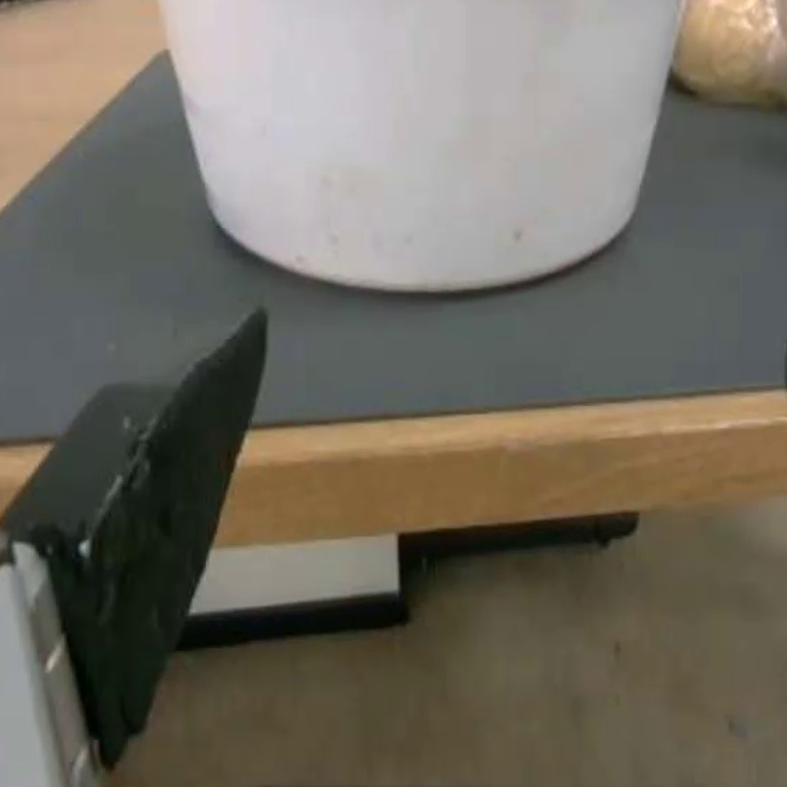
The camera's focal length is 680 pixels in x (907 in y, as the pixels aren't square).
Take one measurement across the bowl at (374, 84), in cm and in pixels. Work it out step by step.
Physical size ≈ 17.2 cm
Edge pixels: (177, 78), (662, 95)
Size in pixels = √((662 - 177)² + (95 - 78)²) = 485 px
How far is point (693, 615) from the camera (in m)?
1.206
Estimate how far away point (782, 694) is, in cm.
110.1
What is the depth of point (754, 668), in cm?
113.2
